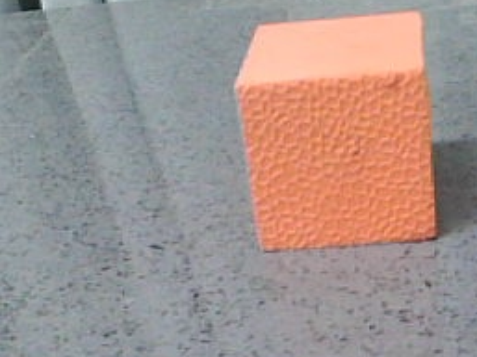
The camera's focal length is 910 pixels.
the orange cube at (335,105) width (real) (metres) ... 0.058
the orange cube at (335,105) camera distance (metres) ... 0.281
